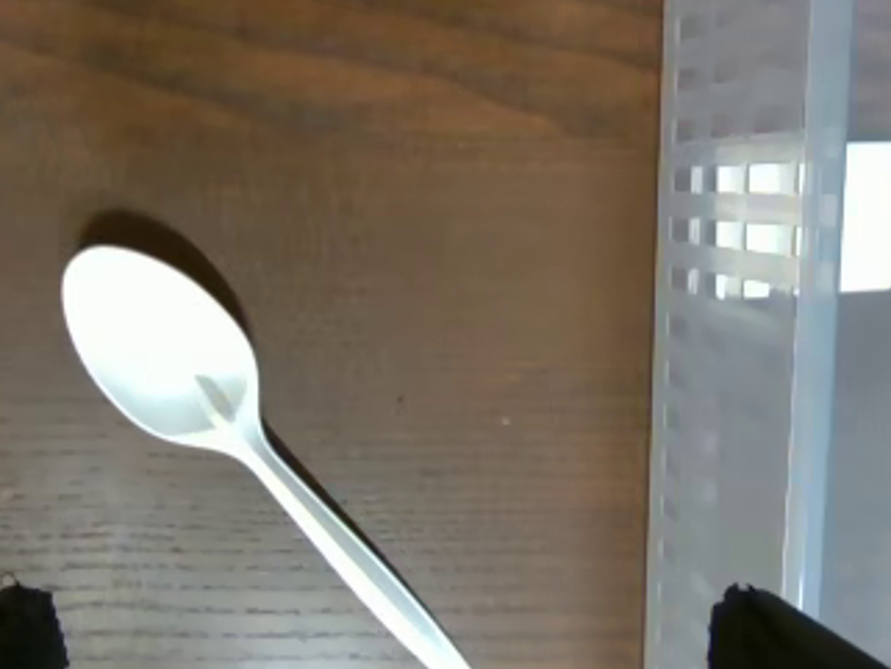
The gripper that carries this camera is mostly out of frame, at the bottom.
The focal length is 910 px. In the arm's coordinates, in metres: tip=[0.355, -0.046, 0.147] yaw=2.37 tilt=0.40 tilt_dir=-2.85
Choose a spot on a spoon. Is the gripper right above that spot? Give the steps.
Spoon: pixel (162, 345)
Spot straight below the gripper: (258, 383)
Gap right in the image ≈ -0.025 m
Gap up in the image ≈ 0.010 m
Image right, in the arm's axes = (cos(yaw), sin(yaw)) = (cos(2.37), sin(2.37)) = (-0.717, 0.697)
Image up, in the arm's axes = (-sin(yaw), cos(yaw)) = (-0.697, -0.717)
Move = gap right × image right + gap up × image up = -0.025 × (-0.717, 0.697) + 0.010 × (-0.697, -0.717) = (0.011, -0.025) m
Goal = tip + move = (0.355, -0.046) + (0.011, -0.025) = (0.366, -0.071) m
Length of the move = √(0.011² + (-0.025)²) = 0.027 m
Lined up (within 0.02 m)? 0.027 ≥ 0.02, so no
